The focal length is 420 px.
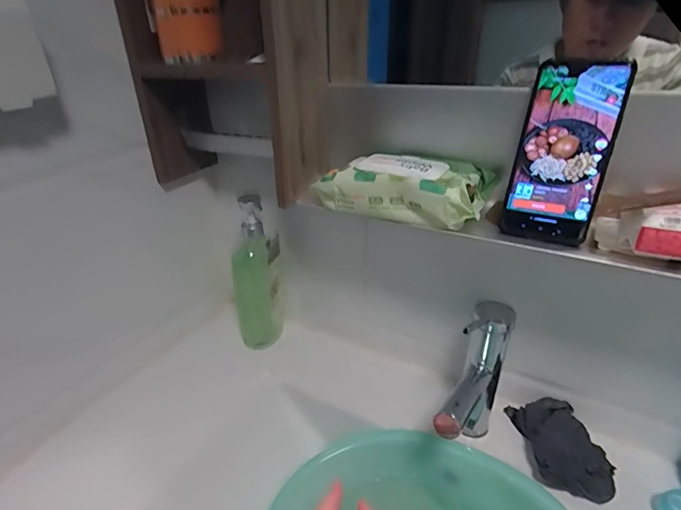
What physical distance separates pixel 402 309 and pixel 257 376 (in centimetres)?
27.4

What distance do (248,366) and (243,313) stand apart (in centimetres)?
9.6

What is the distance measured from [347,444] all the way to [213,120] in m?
0.569

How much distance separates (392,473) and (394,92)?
0.509 metres

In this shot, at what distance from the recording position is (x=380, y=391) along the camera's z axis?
2.371 ft

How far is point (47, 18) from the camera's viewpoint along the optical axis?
37.8cm

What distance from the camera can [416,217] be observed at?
0.469 meters

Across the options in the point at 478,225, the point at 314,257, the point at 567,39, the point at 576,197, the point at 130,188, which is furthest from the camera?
the point at 567,39

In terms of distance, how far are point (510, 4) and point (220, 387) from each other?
4.854ft

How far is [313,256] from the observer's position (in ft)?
2.357

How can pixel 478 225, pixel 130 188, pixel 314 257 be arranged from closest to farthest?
pixel 478 225
pixel 130 188
pixel 314 257

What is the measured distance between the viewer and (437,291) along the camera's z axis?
0.660 m

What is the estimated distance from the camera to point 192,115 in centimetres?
68.7

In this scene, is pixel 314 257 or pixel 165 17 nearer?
pixel 165 17

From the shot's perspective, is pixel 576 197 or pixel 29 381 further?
pixel 29 381

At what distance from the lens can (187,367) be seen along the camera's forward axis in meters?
0.709

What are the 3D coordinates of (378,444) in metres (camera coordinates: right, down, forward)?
(0.052, 0.266, 0.589)

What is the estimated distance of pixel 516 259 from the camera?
59.9 cm

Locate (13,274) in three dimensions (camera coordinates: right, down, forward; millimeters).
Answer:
(-392, 24, 477)

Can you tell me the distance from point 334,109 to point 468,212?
0.269m

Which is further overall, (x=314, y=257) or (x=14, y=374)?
(x=314, y=257)

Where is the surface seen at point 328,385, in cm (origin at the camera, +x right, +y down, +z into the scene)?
(-2.1, 22.0, 70.1)

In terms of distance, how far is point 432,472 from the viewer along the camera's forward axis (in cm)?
57.4
